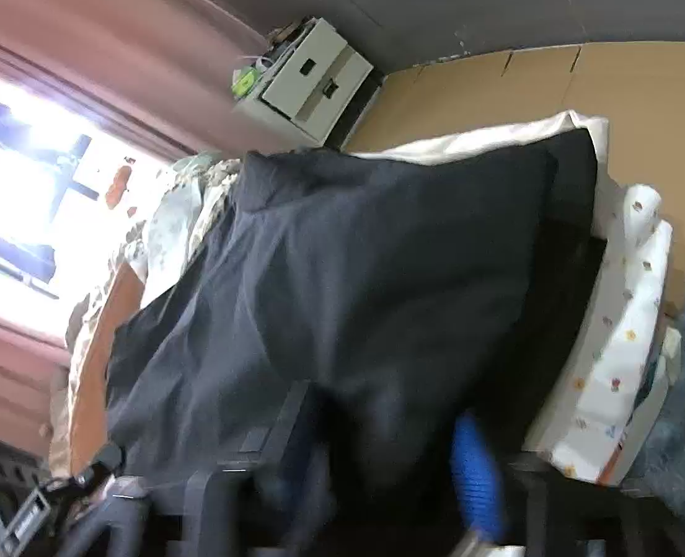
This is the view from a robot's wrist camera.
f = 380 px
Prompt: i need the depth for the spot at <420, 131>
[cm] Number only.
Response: 108.2

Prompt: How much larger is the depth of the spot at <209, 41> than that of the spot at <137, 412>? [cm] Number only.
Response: 115.0

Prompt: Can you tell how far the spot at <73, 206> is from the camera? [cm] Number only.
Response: 203.8

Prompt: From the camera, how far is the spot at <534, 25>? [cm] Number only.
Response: 75.3

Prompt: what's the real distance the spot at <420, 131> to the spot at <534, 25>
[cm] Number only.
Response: 48.1

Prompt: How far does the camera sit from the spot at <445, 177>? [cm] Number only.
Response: 12.5

